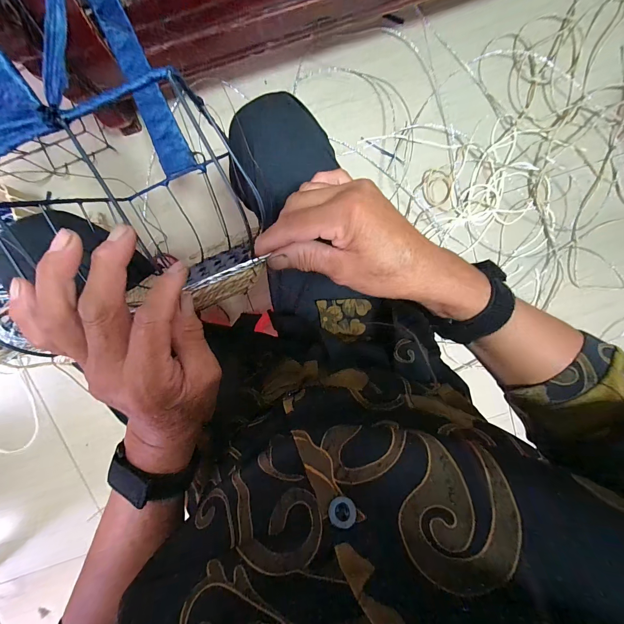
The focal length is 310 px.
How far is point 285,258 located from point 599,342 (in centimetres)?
25.5

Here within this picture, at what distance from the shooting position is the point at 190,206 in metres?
0.756

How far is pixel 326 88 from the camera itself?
2.346 ft

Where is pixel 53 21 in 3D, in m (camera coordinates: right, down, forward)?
(-0.124, -0.139, 0.147)

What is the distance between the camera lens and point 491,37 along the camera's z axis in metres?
0.717

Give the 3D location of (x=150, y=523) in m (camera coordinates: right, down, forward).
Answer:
(-0.121, 0.158, 0.230)

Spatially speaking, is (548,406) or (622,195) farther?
(622,195)

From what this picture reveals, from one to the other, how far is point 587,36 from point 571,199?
14.98 inches

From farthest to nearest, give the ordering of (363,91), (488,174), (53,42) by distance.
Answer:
(488,174) > (363,91) > (53,42)

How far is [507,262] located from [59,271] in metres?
0.950

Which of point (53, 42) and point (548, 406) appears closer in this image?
point (53, 42)

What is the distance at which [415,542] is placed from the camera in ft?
0.480

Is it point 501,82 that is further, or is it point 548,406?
point 501,82

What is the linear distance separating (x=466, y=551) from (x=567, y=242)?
97.4 cm

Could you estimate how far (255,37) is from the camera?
55.2cm

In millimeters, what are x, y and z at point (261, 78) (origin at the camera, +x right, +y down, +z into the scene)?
(-118, -549, 721)

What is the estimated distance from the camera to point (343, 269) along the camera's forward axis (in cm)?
21.2

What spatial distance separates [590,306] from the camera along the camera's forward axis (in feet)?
2.865

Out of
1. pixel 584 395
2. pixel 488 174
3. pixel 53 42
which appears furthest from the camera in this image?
pixel 488 174

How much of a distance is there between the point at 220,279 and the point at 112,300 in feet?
0.226

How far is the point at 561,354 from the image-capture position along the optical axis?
0.232 meters

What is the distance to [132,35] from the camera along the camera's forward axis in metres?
0.447

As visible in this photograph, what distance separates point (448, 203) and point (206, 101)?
636 mm
